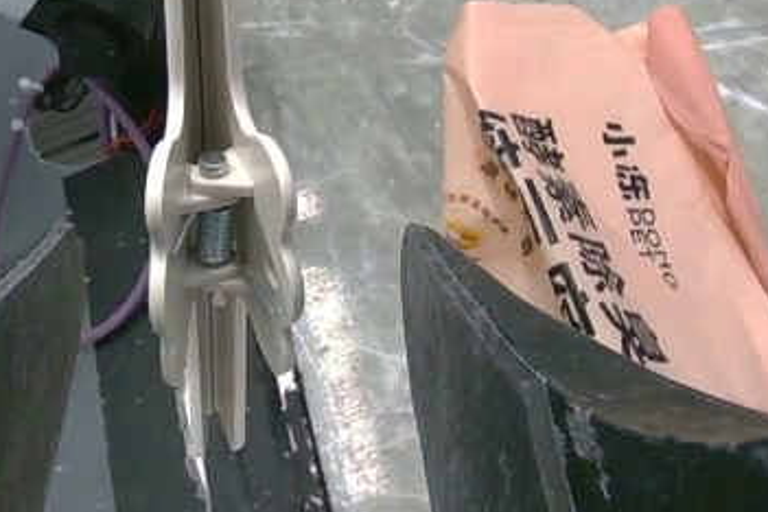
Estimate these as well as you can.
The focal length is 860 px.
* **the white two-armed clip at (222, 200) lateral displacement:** 0.2 centimetres left
